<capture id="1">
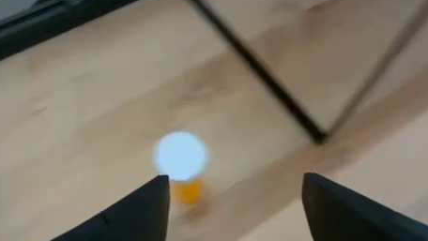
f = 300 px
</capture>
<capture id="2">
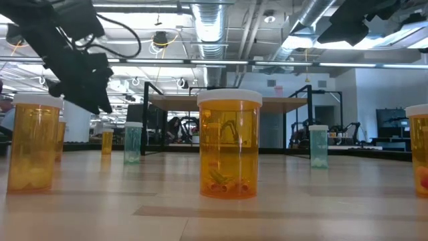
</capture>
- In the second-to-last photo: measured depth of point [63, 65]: 25.3 centimetres
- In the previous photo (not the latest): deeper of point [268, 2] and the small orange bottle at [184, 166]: Point [268, 2]
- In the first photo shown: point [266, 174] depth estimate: 21.2 centimetres
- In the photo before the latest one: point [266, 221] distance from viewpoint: 19.7 centimetres
